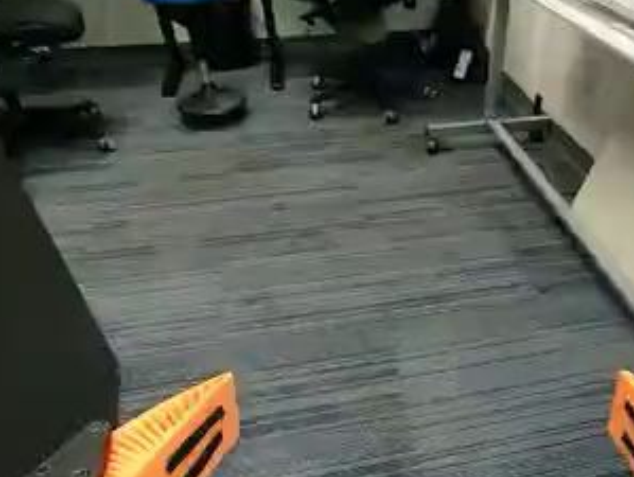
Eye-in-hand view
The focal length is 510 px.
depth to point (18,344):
0.85 m
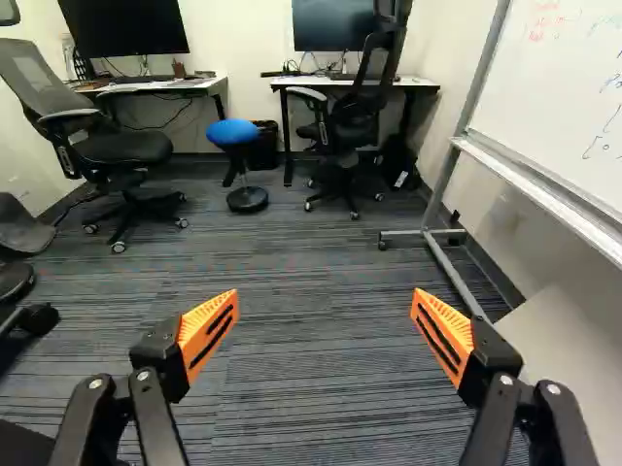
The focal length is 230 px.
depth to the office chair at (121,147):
1.32 m
